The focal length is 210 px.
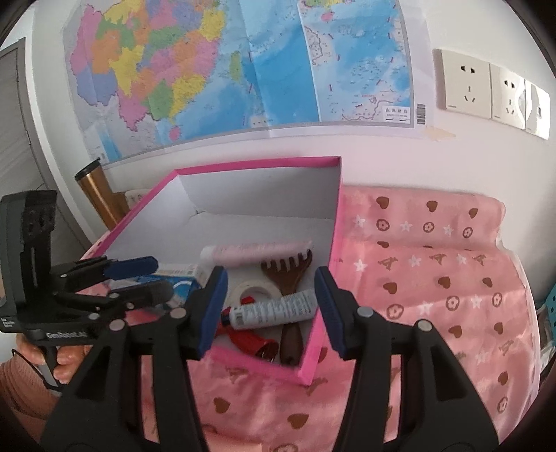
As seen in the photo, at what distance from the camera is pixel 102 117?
0.412m

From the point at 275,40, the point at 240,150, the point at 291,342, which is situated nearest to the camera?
the point at 291,342

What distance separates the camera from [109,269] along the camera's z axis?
0.165m

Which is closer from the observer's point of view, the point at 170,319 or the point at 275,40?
the point at 170,319

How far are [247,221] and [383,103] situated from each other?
0.280 metres

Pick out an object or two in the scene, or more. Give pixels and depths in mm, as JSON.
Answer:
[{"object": "blue-white medicine carton", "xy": [177, 274], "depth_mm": 266}, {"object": "white tape roll", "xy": [258, 286], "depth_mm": 246}, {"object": "map", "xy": [209, 69], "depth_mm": 262}, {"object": "pink-rimmed box", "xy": [258, 164], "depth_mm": 300}, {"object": "brown wooden comb", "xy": [289, 271], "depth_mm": 254}, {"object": "pink tube", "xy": [258, 250], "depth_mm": 278}]

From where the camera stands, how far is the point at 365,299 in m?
0.214

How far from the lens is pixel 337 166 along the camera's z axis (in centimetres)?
25.6

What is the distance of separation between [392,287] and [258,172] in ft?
0.785

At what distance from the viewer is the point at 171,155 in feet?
1.327

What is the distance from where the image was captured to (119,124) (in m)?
0.405

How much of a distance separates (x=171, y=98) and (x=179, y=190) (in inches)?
6.86

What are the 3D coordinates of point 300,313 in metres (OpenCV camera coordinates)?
(0.030, 0.093, 0.196)

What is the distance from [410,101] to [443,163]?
0.332 ft

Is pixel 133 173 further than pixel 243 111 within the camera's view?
Yes

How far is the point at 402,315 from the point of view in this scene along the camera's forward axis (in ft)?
0.599

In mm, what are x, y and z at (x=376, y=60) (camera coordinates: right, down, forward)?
(129, -192, 182)

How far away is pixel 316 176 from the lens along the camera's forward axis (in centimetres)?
27.8
